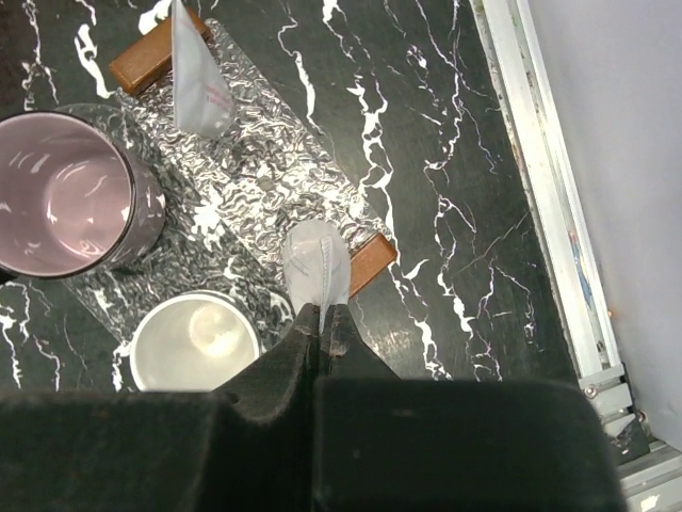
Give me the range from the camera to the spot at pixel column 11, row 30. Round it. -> Close to 13 in.
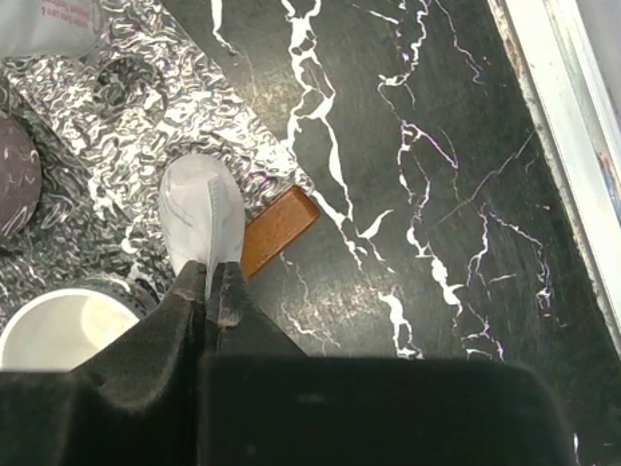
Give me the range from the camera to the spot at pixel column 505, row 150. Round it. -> Close to 14 in.
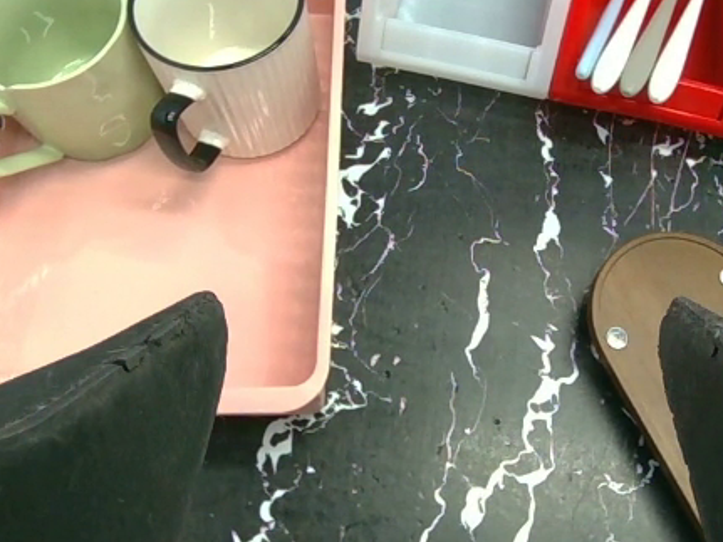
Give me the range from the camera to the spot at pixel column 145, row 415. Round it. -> Close to 5 in.
